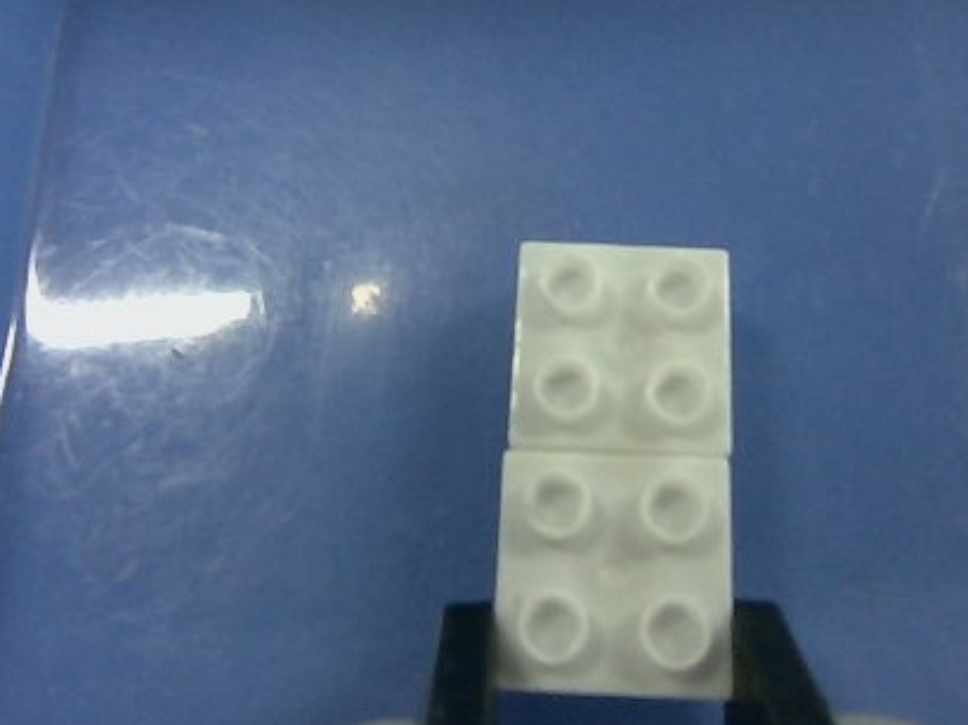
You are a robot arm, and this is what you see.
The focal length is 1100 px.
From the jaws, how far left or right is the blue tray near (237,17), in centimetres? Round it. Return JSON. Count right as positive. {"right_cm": -7}
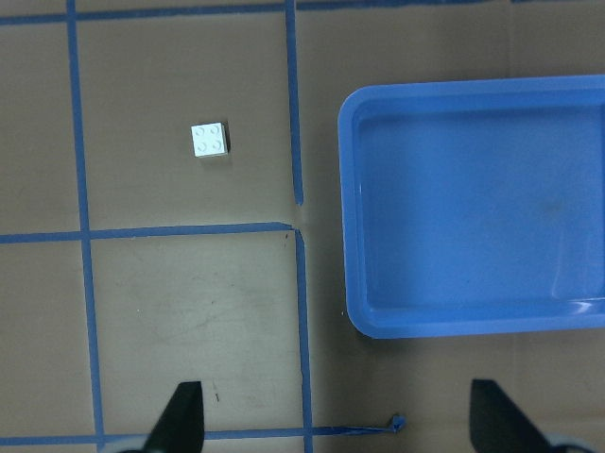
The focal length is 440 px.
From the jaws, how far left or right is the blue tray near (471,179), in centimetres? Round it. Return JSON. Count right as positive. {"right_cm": 17}
